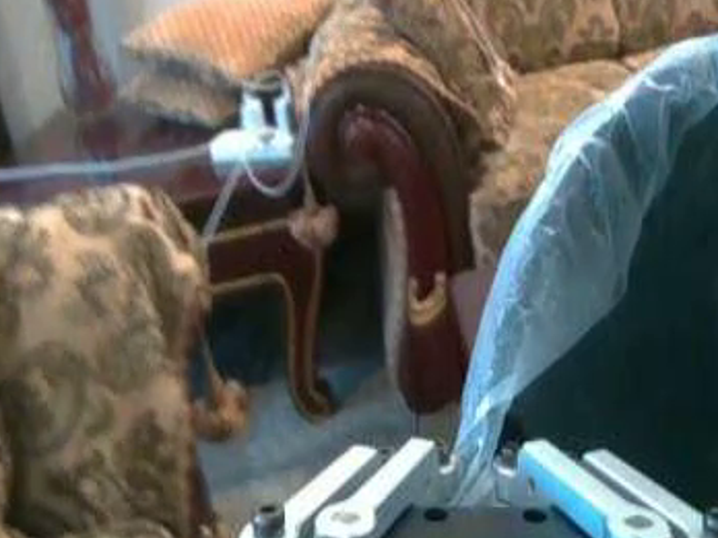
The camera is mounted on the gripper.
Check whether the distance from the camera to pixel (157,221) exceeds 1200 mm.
nope
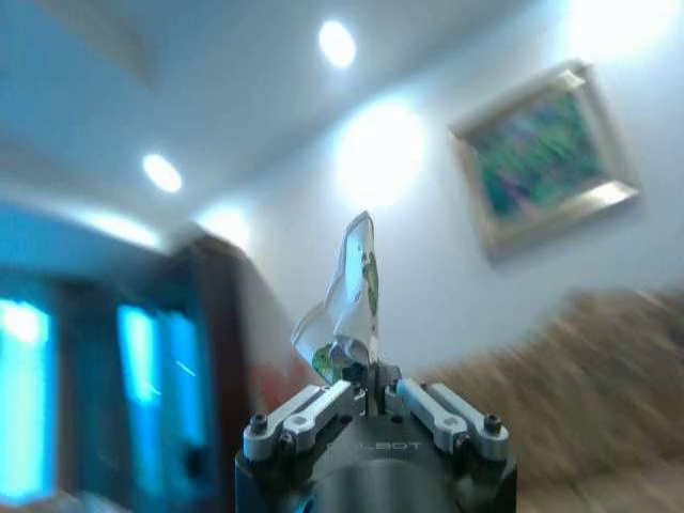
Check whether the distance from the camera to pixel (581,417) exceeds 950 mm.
yep
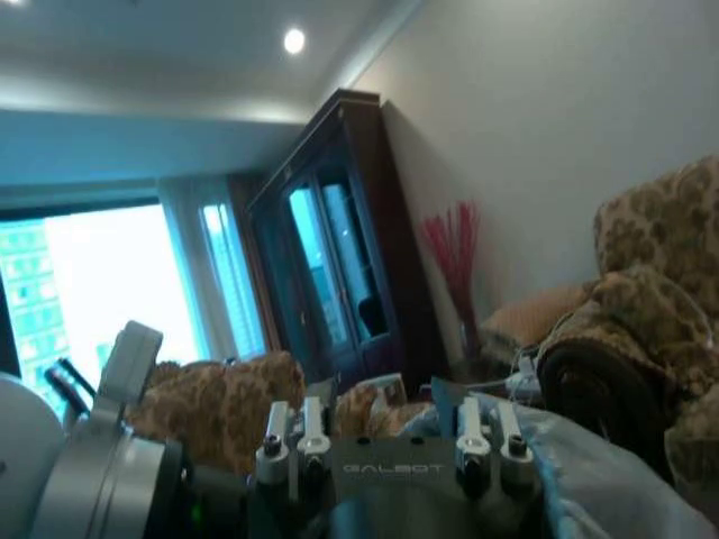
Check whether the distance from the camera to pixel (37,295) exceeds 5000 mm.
nope
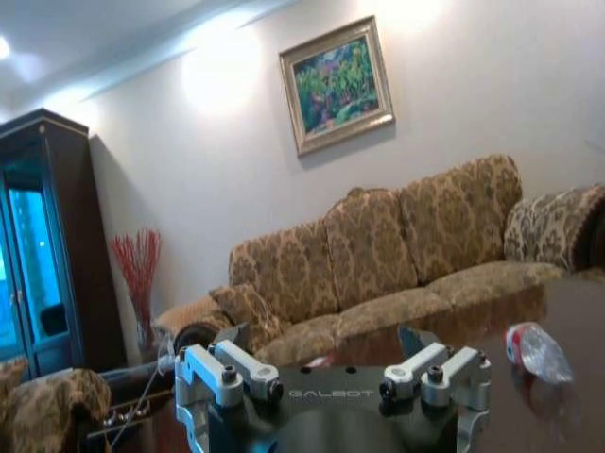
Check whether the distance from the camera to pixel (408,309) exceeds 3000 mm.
nope
